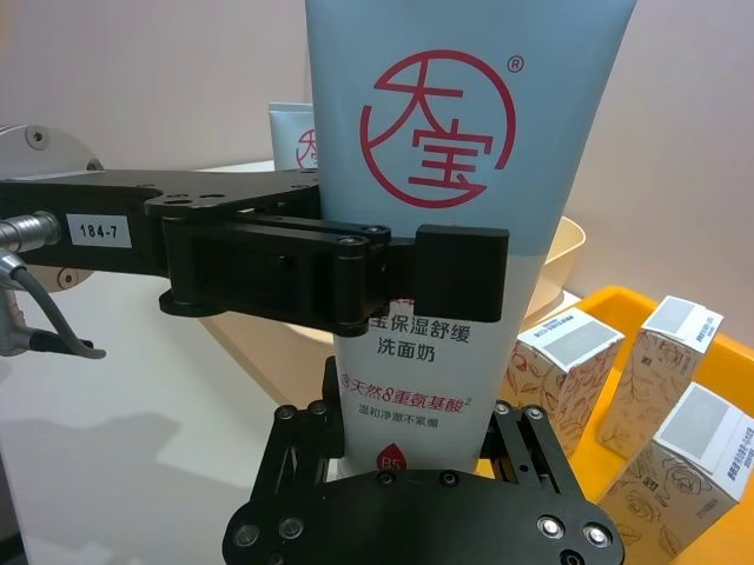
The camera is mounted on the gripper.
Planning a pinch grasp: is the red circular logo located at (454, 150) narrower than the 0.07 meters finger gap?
Yes

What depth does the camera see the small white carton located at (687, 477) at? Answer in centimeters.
Somewhere near 19.0 centimeters.

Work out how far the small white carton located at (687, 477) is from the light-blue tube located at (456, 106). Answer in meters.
That's roughly 0.191 meters.

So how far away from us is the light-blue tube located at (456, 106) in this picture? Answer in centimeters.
It's roughly 8.6 centimeters from the lens.

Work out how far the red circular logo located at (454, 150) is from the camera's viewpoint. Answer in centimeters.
9.0 centimeters from the camera.

